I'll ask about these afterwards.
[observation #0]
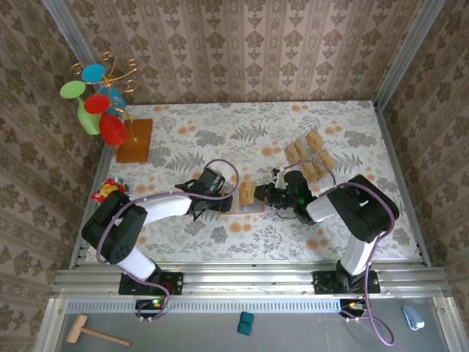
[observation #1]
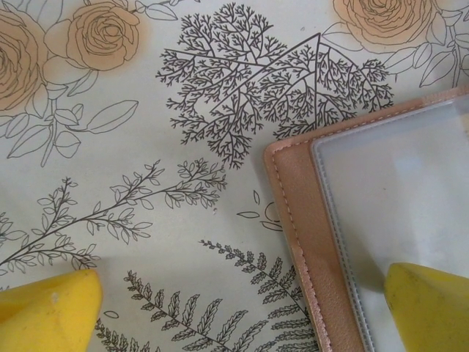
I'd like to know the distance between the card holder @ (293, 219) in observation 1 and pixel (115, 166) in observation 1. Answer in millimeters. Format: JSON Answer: {"answer_mm": 66}
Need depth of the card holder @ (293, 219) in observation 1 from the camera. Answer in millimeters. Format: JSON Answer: {"answer_mm": 101}
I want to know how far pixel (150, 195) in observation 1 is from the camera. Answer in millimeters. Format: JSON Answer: {"answer_mm": 102}
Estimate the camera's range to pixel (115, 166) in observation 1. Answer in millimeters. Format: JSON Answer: {"answer_mm": 102}
